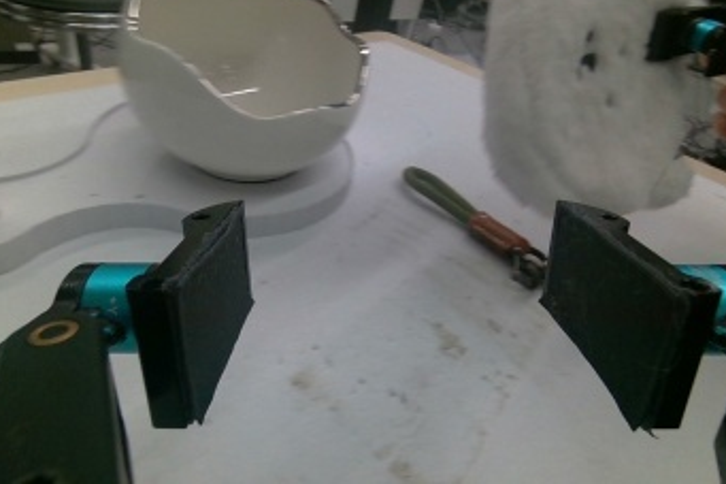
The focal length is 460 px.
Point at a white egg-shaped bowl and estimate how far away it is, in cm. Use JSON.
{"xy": [243, 60], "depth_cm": 31.4}
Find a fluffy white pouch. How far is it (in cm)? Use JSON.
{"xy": [584, 105], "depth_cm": 22.7}
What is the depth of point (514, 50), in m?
0.216
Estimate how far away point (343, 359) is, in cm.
20.7
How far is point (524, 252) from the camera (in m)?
0.281
